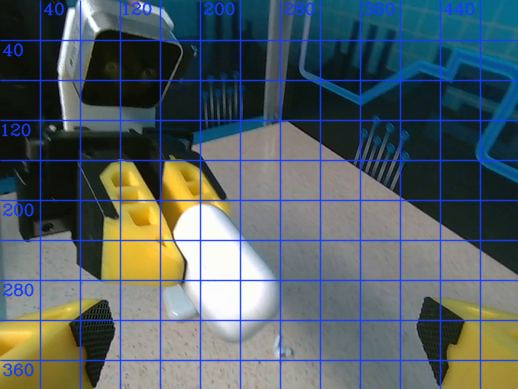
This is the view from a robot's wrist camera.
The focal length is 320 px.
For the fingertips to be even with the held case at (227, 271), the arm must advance 33 millimetres.
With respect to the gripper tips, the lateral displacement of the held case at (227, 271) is 15 millimetres to the left.
